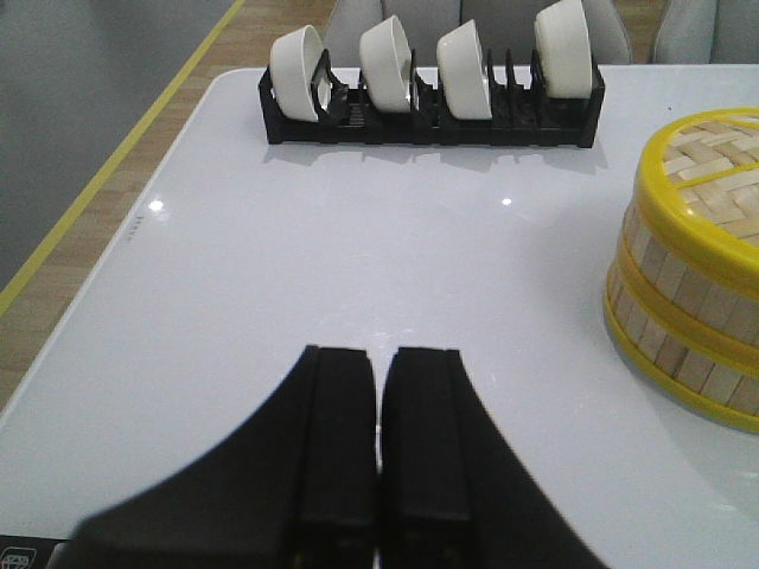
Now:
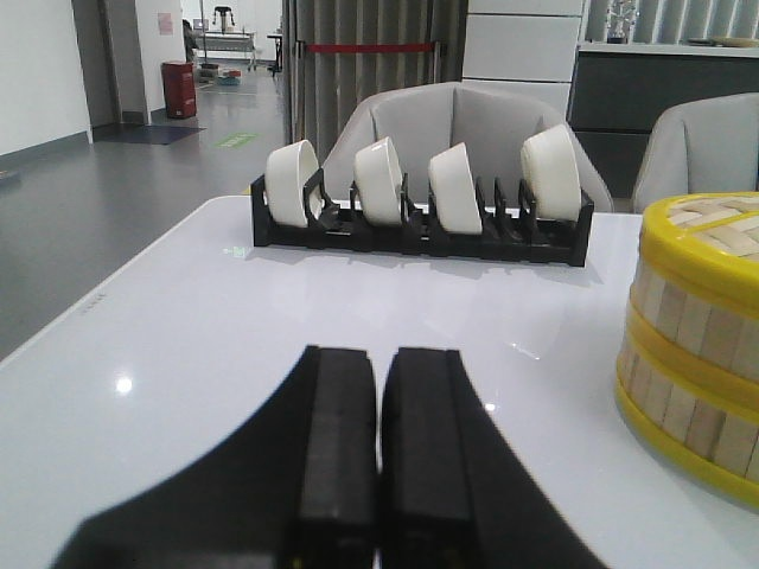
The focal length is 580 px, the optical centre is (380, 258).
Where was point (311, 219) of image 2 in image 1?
[321, 114]
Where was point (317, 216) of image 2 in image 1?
[326, 106]
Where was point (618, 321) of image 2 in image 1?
[617, 217]
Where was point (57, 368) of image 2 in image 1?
[120, 303]
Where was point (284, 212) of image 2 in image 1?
[293, 108]
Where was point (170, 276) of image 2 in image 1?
[195, 189]
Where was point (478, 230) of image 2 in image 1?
[488, 116]
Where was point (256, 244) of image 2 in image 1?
[270, 142]
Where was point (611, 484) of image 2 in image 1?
[589, 396]
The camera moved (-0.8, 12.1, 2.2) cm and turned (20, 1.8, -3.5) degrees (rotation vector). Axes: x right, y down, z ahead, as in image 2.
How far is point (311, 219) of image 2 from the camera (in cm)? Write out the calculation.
In image 1: (321, 114)
Lens distortion: small
Without the rotation = (321, 114) rotated by (-20, -1.8, 3.5) degrees = (307, 315)
Shift in y = 315 - 219 = 96 px
Pixels from centre = 315 - 258 = 57 px
Depth = (focal length * move down - pixels from centre * move ahead) / shift = (580 * 12.1 - 57 * 2.2) / 96 = (7018 - 125.4) / 96 = 6892.6 / 96 = 71.8 cm
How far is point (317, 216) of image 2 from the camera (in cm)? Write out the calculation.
In image 1: (326, 106)
Lens distortion: small
Without the rotation = (326, 106) rotated by (-20, -1.8, 3.5) degrees = (312, 308)
Shift in y = 308 - 216 = 92 px
Pixels from centre = 308 - 258 = 50 px
Depth = (focal length * move down - pixels from centre * move ahead) / shift = (580 * 12.1 - 50 * 2.2) / 92 = (7018 - 110) / 92 = 6908 / 92 = 75.1 cm
